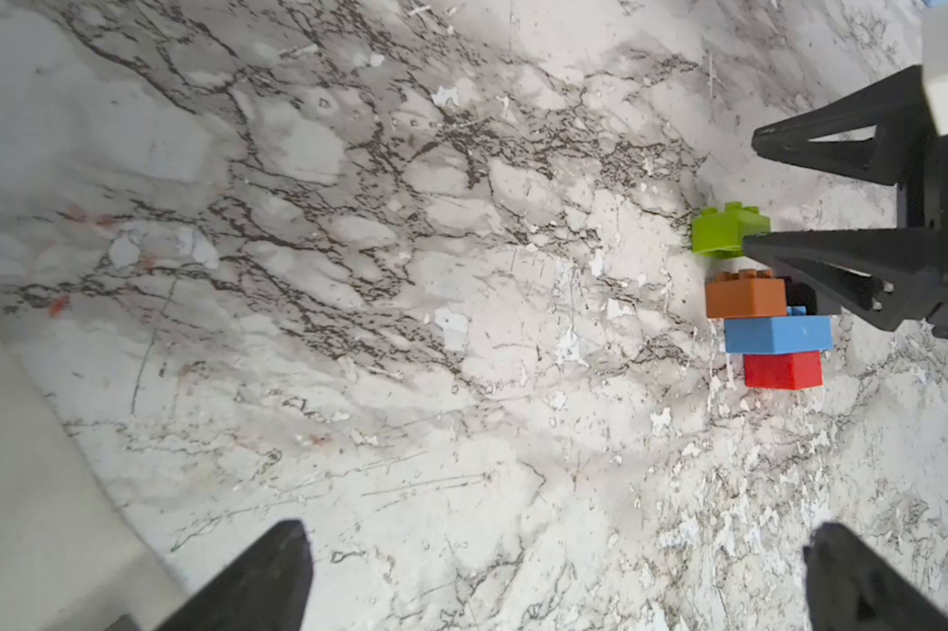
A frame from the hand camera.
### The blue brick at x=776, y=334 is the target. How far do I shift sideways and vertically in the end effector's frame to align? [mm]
You'd move 120 millimeters right and 86 millimeters down.

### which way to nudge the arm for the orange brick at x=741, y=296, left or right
Right!

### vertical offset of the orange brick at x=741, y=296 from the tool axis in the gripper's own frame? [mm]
Shift 68 millimeters down.

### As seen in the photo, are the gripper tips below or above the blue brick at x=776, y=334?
The gripper tips appear below the blue brick at x=776, y=334 in the photo.

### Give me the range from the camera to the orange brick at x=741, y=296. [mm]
About 290 millimeters from the camera.

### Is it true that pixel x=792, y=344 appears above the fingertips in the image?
Yes.

